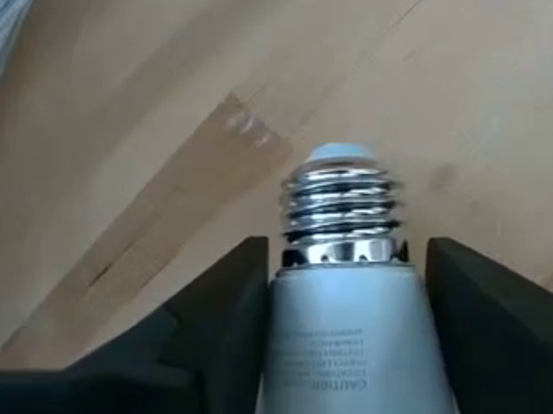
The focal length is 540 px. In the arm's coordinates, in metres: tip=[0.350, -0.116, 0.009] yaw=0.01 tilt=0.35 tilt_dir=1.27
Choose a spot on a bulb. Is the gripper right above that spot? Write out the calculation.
Bulb: at (356, 403)
Going straight down, the gripper lands at: (350, 260)
Offset right in the image ~ -0.004 m
Offset up in the image ~ -0.016 m
Image right, in the arm's axes = (cos(yaw), sin(yaw)) = (cos(0.01), sin(0.01)) = (1.000, 0.010)
Image up, in the arm's axes = (-sin(yaw), cos(yaw)) = (-0.010, 1.000)
Move = offset right * image right + offset up * image up = -0.004 * (1.000, 0.010) + (-0.016) * (-0.010, 1.000) = (-0.004, -0.016) m
New position = tip + move = (0.350, -0.116) + (-0.004, -0.016) = (0.346, -0.132) m
Length of the move = sqrt((-0.004)**2 + (-0.016)**2) = 0.016 m
Lined up (within 0.02 m)? 0.016 < 0.02, so yes
